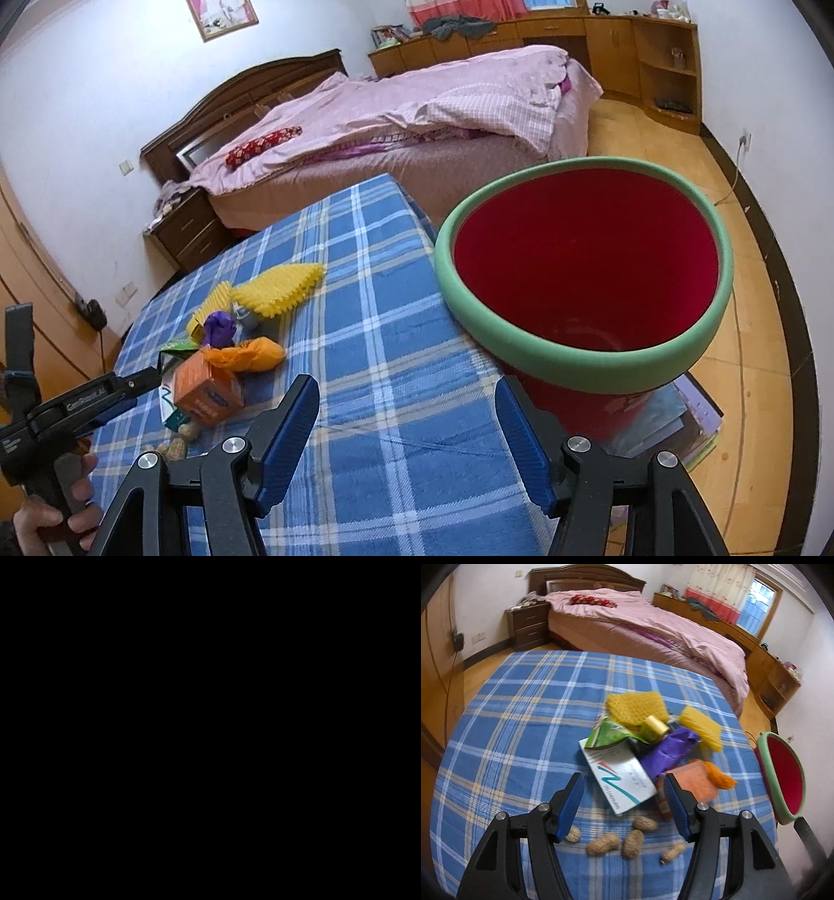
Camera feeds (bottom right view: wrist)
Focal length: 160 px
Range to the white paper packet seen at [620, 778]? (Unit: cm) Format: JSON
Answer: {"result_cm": 15.1}
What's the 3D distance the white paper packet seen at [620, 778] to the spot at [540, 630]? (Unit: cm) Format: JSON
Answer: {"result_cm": 180.7}
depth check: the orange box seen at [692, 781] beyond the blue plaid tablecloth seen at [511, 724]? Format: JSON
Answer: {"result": false}
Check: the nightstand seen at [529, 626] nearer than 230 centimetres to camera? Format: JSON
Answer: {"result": true}
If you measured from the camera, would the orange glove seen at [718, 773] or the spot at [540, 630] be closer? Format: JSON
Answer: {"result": "orange glove seen at [718, 773]"}
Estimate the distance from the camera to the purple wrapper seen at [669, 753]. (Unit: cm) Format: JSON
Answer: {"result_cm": 17.2}
